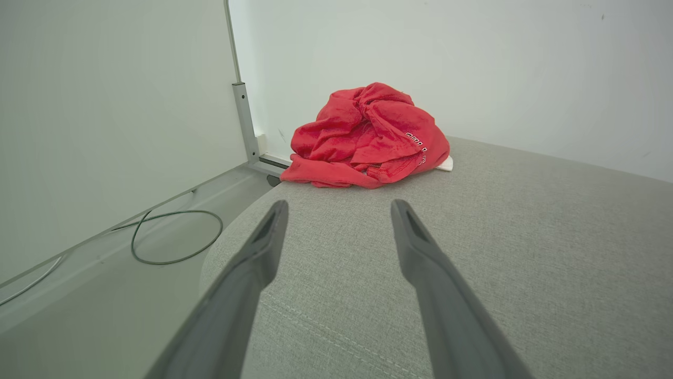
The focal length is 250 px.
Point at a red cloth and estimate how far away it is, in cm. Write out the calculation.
Position in the image: (372, 142)
Edge pixels: (296, 152), (434, 122)
Apparent size = sqrt((434 - 296)^2 + (152 - 122)^2) = 141 px
Real size ≈ 21.5 cm
Distance = focal length * real size / apparent size = 250 * 21.5 / 141 = 38.1 cm
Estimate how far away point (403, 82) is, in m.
0.704
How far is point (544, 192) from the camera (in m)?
0.325
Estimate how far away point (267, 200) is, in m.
0.355
